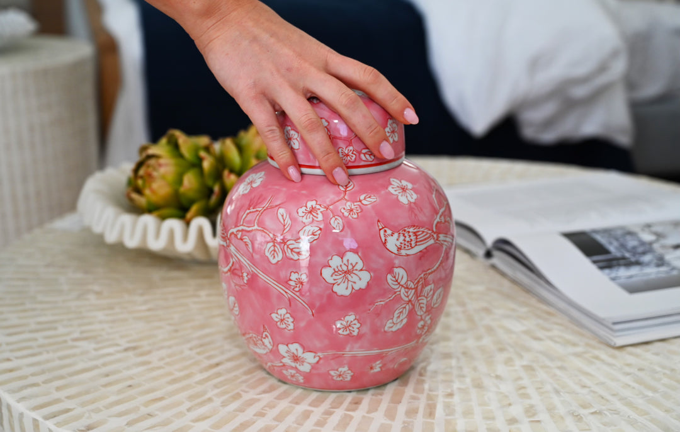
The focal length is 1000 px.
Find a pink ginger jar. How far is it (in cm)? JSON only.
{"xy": [337, 261], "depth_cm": 77.8}
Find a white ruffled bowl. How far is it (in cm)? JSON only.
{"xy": [140, 226], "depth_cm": 101.3}
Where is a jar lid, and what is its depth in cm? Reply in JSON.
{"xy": [345, 140], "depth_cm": 80.6}
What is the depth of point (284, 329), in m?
0.80
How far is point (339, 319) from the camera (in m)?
0.79
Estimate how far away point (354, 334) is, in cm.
79.6
